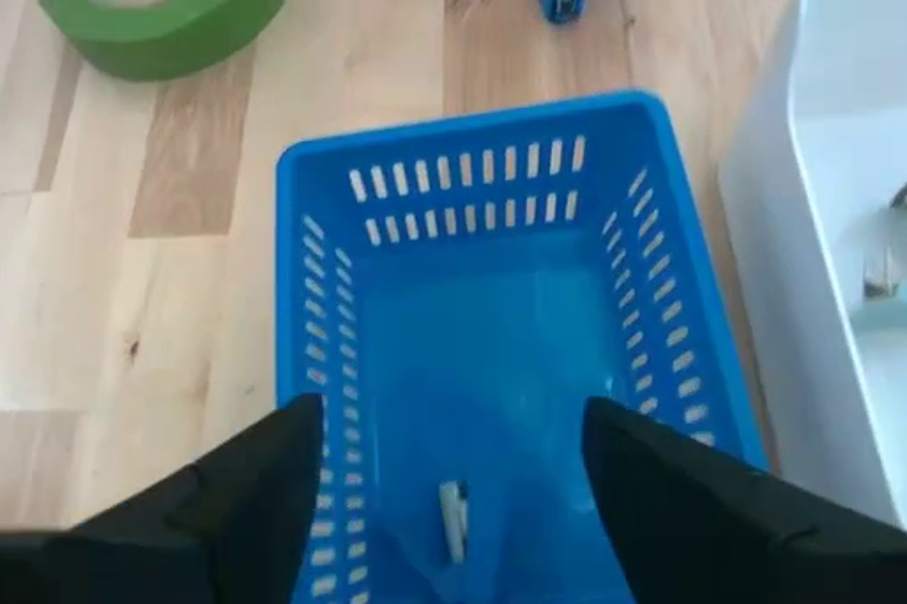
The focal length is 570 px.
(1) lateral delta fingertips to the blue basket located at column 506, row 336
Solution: Right by 2.5 centimetres
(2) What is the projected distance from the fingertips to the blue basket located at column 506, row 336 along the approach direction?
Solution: 9.0 centimetres
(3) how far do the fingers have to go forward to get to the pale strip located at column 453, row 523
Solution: 4.2 centimetres
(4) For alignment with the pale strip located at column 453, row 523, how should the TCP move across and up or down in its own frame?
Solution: Right by 0.4 centimetres / down by 6.0 centimetres
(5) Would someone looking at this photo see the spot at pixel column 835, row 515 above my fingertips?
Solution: No
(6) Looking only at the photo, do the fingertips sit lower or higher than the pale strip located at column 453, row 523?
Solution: Higher
